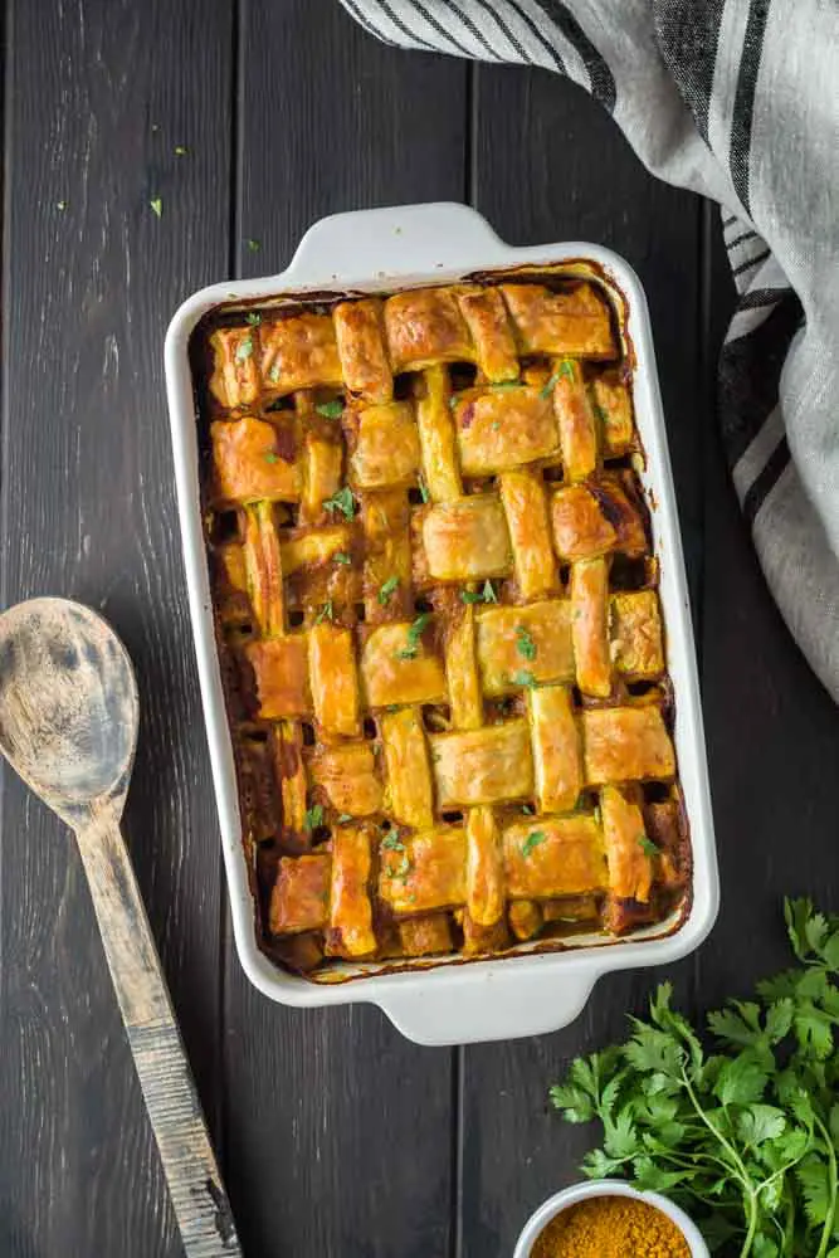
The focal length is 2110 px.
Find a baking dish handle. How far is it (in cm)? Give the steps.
Location: (395, 244)
Edges: (294, 254), (493, 234)
Apparent size = √((493 - 294)² + (254 - 234)²) = 200 px
Physical size ≈ 9.0 cm
Depth = focal length × physical size / apparent size = 2110 × 9.0 / 200 = 95.0 cm
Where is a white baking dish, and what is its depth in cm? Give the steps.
Location: (493, 978)
Edges: (386, 210), (506, 1034)
Apparent size = √((506 - 386)² + (1034 - 210)²) = 833 px
Physical size ≈ 37.3 cm
Depth = focal length × physical size / apparent size = 2110 × 37.3 / 833 = 94.5 cm
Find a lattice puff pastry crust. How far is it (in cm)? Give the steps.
Location: (439, 623)
Edges: (399, 296), (479, 950)
Apparent size = √((479 - 399)² + (950 - 296)²) = 659 px
Physical size ≈ 29.7 cm
Depth = focal length × physical size / apparent size = 2110 × 29.7 / 659 = 95.1 cm
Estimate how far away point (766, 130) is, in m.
0.912
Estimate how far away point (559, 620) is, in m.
0.950
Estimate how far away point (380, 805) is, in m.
0.957
